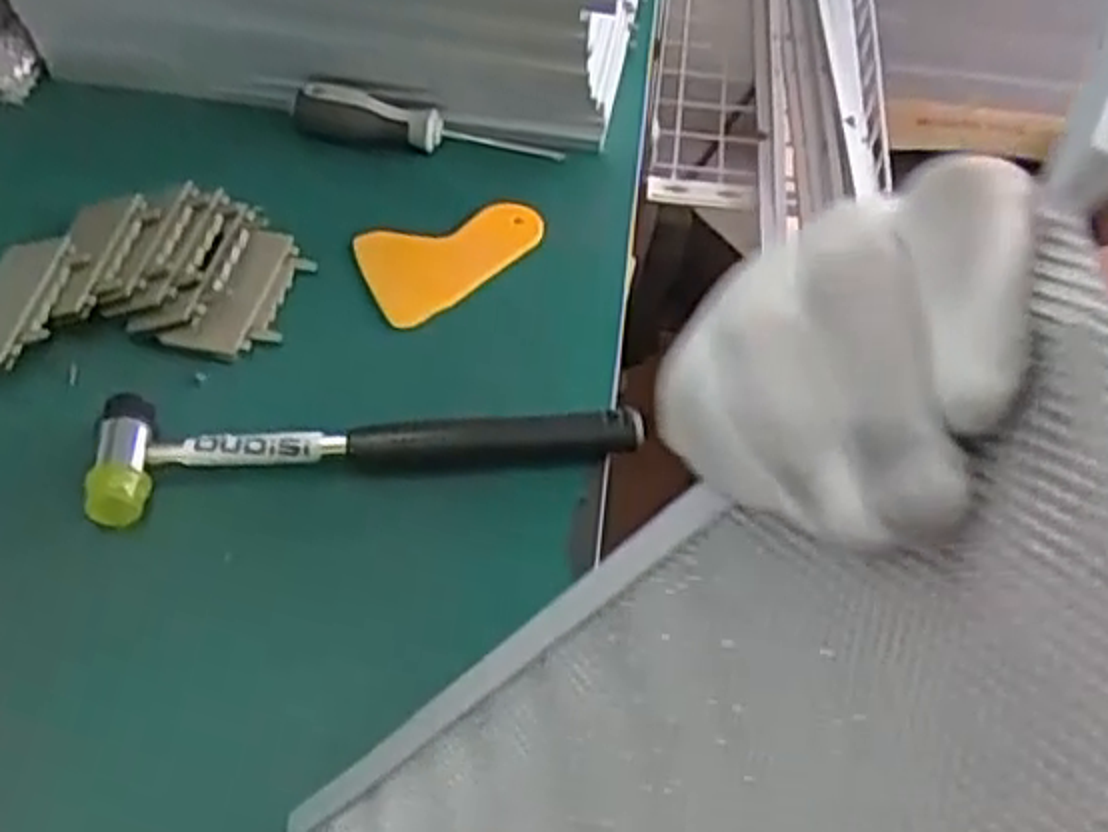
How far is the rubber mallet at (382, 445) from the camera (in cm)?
53.5
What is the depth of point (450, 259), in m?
0.623
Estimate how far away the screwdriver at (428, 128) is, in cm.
67.5
